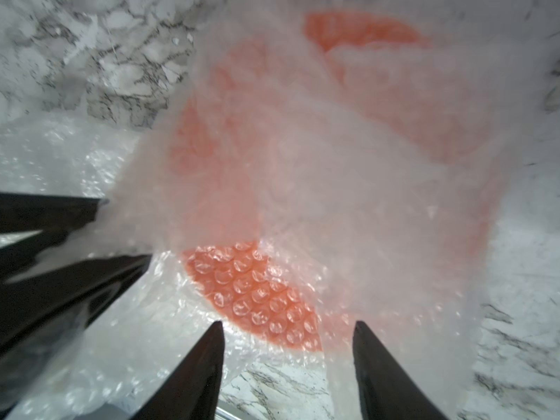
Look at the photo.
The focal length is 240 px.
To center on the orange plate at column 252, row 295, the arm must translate left.
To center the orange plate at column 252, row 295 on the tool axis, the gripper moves 26mm to the left and 35mm down.
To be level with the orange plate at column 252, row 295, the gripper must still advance 54mm.
